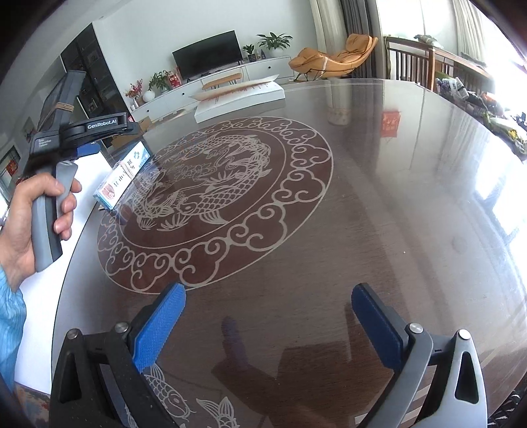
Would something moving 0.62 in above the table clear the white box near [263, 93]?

No.

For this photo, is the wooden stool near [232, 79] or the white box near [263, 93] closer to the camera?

The white box is in front.

